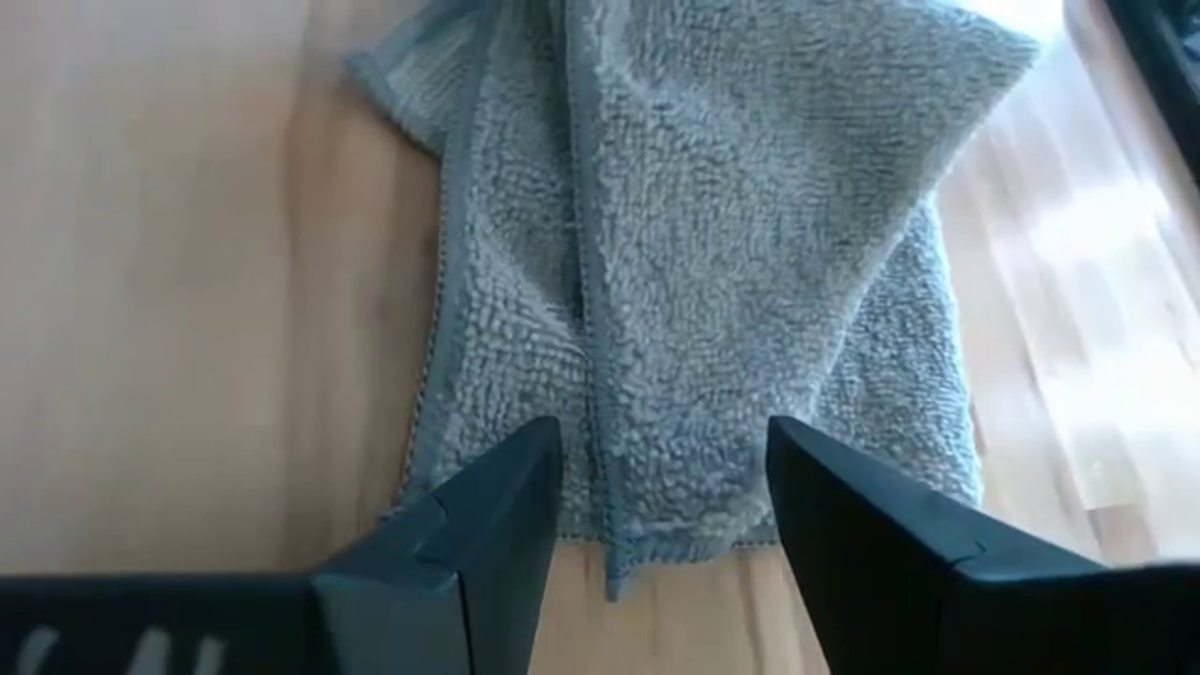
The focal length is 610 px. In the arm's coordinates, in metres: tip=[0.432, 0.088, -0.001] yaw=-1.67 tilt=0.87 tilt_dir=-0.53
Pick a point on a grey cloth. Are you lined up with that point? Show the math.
Grey cloth: at (698, 147)
Spot straight below the gripper: (655, 447)
Gap right in the image ≈ 0.003 m
Gap up in the image ≈ 0.060 m
Image right, in the arm's axes = (cos(yaw), sin(yaw)) = (cos(-1.67), sin(-1.67)) = (-0.099, -0.995)
Image up, in the arm's axes = (-sin(yaw), cos(yaw)) = (0.995, -0.099)
Move = gap right · image right + gap up · image up = 0.003 · (-0.099, -0.995) + 0.060 · (0.995, -0.099) = (0.059, -0.009) m
Goal = tip + move = (0.432, 0.088) + (0.059, -0.009) = (0.491, 0.079) m
Distance to move = √(0.059² + (-0.009)²) = 0.060 m
Lined up (within 0.02 m)? 0.060 ≥ 0.02, so no
